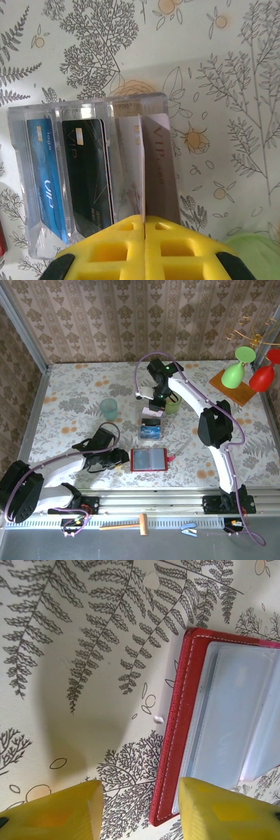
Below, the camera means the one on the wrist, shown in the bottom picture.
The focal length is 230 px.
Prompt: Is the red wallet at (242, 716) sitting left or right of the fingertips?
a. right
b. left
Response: a. right

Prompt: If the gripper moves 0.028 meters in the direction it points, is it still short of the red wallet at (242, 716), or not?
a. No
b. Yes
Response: b. Yes

